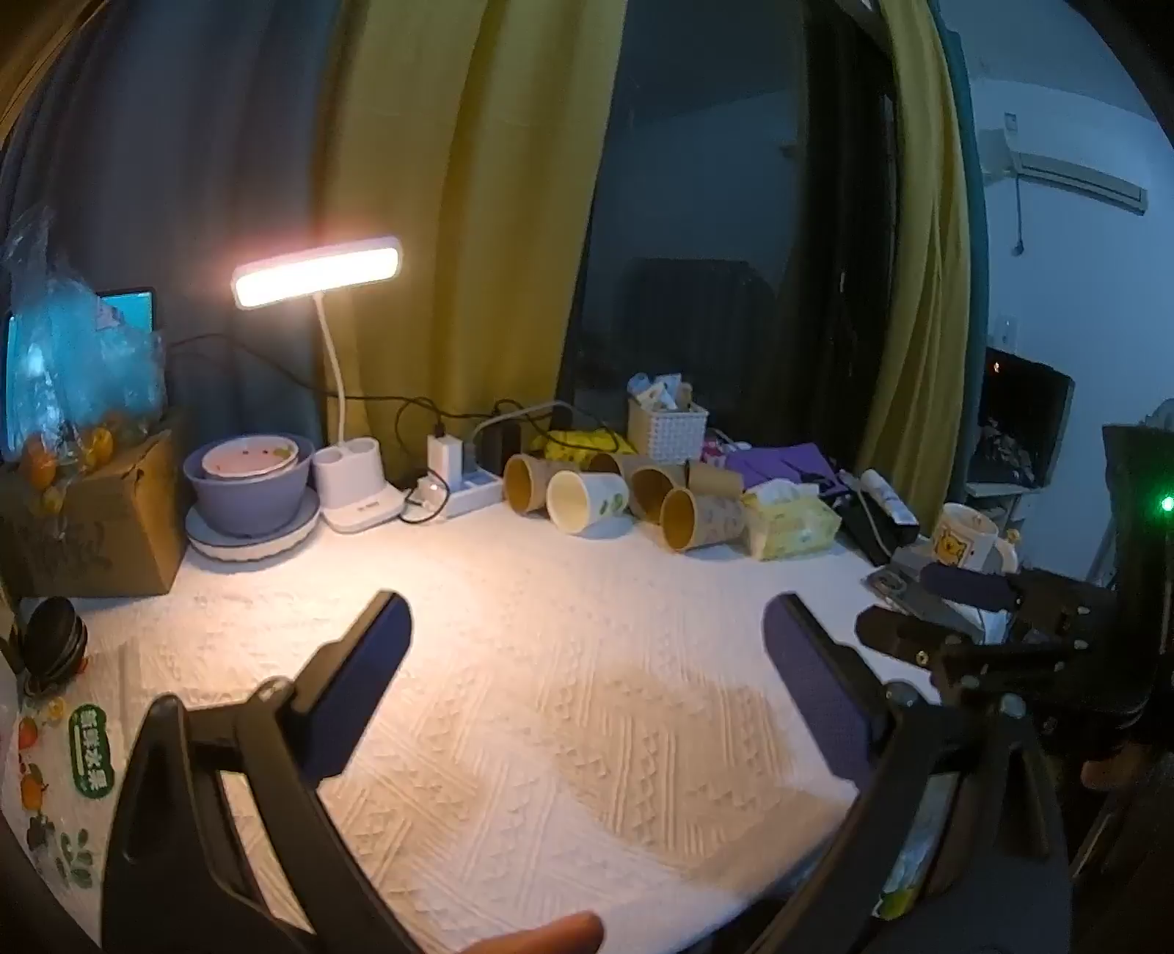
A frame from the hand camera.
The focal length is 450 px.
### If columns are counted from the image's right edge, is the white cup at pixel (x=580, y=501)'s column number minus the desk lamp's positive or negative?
Negative.

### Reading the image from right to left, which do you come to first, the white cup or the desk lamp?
The white cup.

